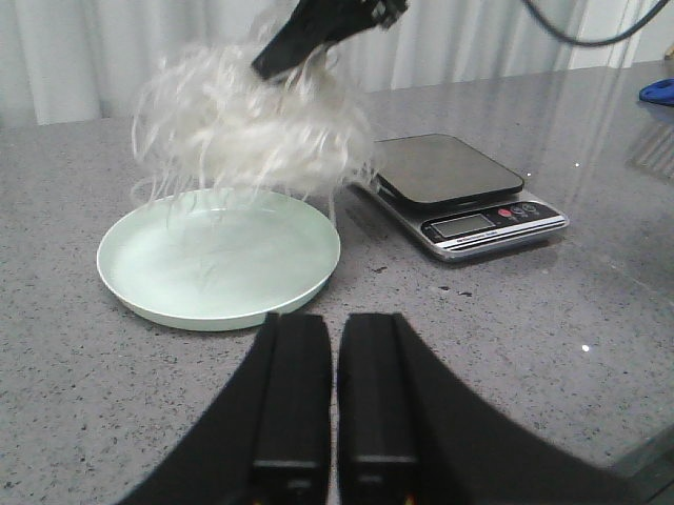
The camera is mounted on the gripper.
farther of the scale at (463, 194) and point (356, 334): scale at (463, 194)
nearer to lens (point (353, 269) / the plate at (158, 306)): plate at (158, 306)
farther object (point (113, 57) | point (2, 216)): point (113, 57)
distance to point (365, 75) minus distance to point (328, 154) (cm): 53.3
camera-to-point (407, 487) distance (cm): 7.8
